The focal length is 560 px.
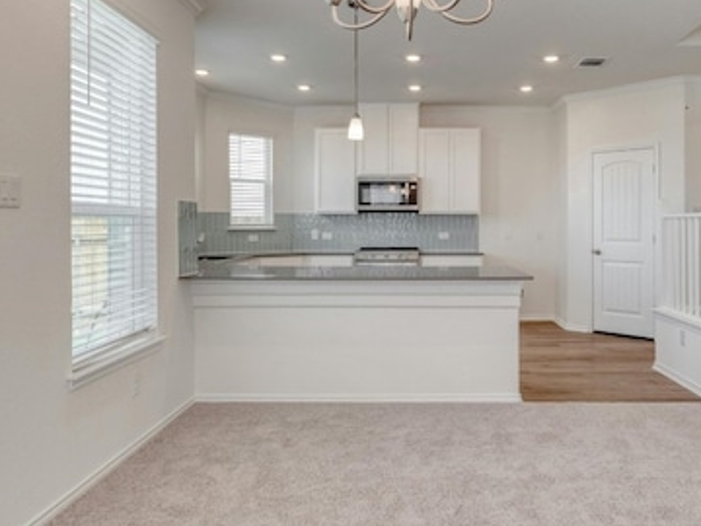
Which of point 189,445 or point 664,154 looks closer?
point 189,445

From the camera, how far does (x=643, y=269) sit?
5683mm

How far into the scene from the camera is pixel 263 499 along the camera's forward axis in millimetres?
2500

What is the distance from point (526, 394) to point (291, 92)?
13.3 ft

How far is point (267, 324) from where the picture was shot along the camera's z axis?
3.87m

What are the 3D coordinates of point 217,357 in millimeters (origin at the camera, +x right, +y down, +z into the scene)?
(-878, 628, 3914)

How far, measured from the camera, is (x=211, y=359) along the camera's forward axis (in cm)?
392

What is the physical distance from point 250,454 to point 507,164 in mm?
5018

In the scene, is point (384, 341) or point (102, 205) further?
point (384, 341)

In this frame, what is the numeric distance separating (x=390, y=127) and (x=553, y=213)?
7.51 ft

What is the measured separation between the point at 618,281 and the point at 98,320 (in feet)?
16.9

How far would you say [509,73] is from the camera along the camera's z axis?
5204 millimetres

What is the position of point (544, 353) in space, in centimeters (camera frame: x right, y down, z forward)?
(184, 85, 518)

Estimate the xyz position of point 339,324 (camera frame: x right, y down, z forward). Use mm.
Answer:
(-55, 408, 3834)

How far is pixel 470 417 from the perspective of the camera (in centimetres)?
345

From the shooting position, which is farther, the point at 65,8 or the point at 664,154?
the point at 664,154

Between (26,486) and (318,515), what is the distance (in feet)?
3.63

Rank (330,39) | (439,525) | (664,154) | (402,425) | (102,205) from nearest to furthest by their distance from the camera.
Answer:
(439,525), (102,205), (402,425), (330,39), (664,154)

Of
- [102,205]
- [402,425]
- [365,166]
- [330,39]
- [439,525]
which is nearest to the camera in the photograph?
[439,525]

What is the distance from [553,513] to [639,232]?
4312mm

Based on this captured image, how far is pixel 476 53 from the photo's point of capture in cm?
462

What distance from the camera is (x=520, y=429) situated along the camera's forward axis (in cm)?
322

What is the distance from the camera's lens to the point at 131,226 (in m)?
3.05
